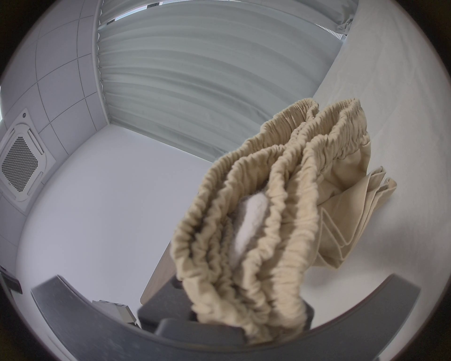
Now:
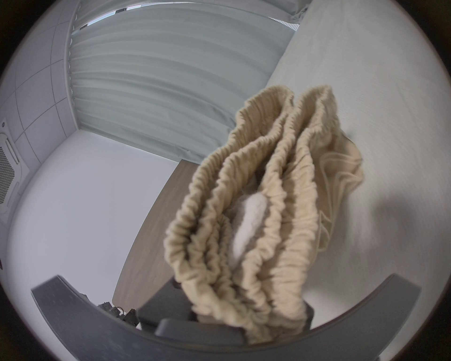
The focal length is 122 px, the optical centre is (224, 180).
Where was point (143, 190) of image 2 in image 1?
[179, 189]
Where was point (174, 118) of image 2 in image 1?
[216, 120]
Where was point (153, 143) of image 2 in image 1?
[190, 142]
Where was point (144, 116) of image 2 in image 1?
[183, 115]
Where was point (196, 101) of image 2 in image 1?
[241, 103]
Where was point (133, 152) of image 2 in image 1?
[167, 150]
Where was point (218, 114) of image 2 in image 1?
[262, 119]
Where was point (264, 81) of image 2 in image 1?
[313, 90]
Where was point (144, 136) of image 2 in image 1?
[181, 135]
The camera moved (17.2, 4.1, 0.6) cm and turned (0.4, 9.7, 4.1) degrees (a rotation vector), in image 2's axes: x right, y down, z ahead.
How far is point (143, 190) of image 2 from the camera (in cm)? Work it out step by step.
Match in image 1: (179, 189)
Lens distortion: too large to triangulate
Depth ≈ 105.0 cm
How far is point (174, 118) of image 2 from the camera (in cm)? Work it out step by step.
Match in image 1: (216, 120)
Lens distortion: too large to triangulate
Depth ≈ 102.3 cm
